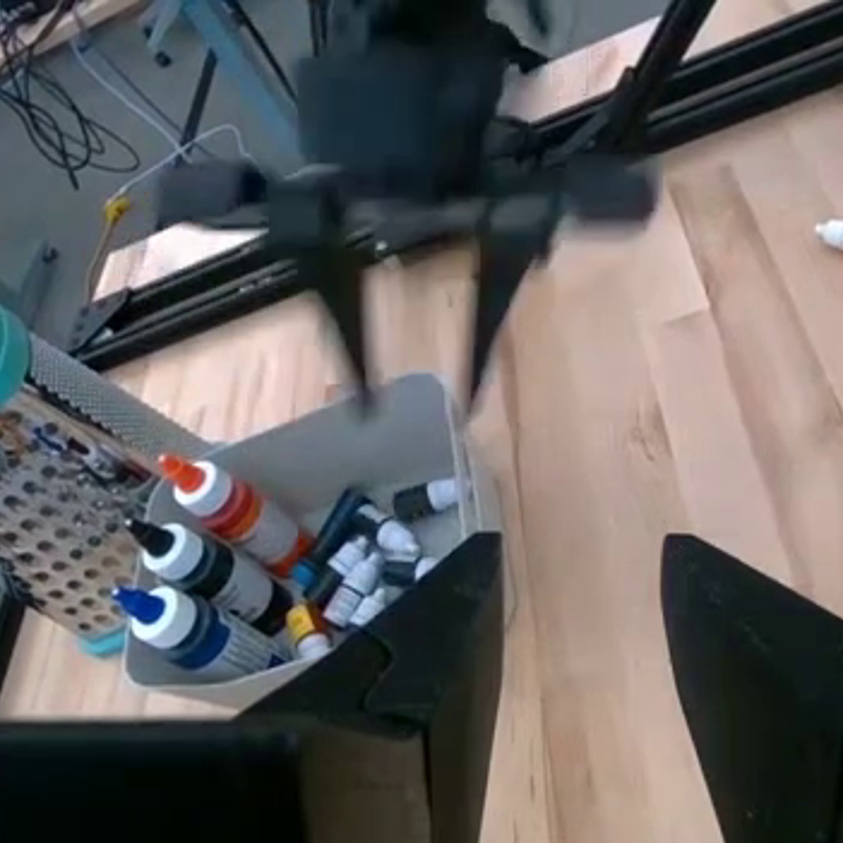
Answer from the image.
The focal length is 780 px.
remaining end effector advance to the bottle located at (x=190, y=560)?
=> 10.2 in
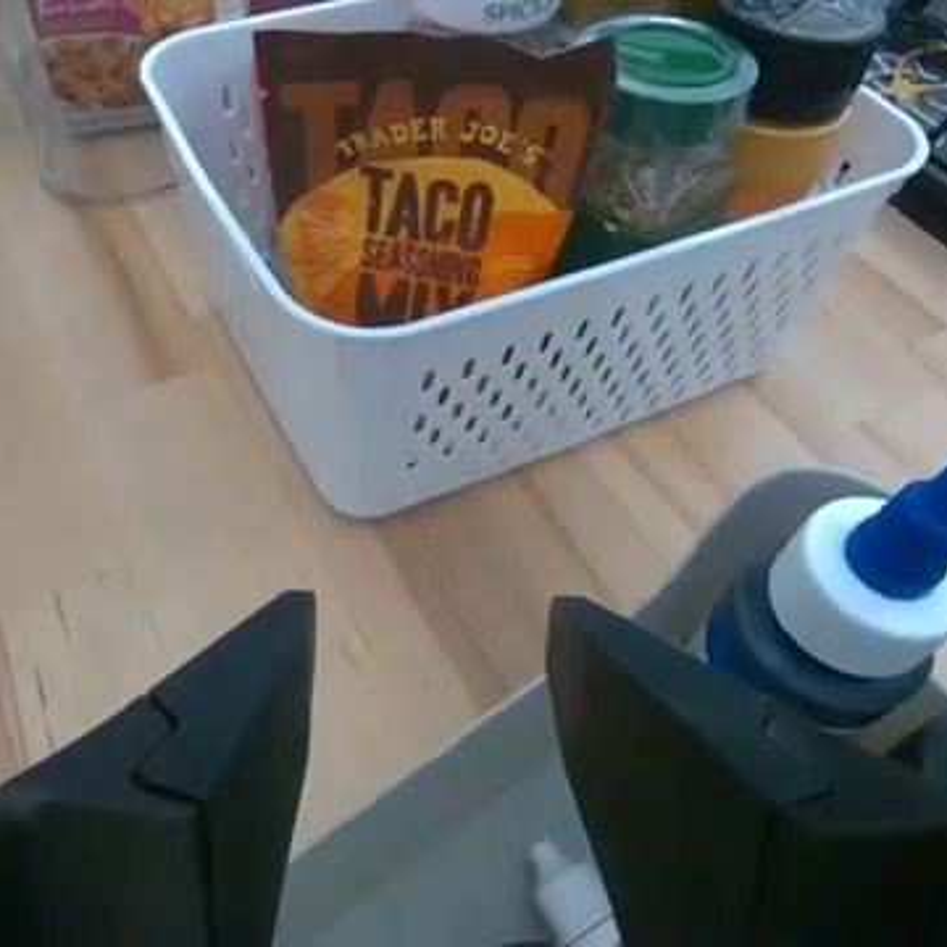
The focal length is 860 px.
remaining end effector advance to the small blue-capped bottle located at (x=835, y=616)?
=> 1.0 in
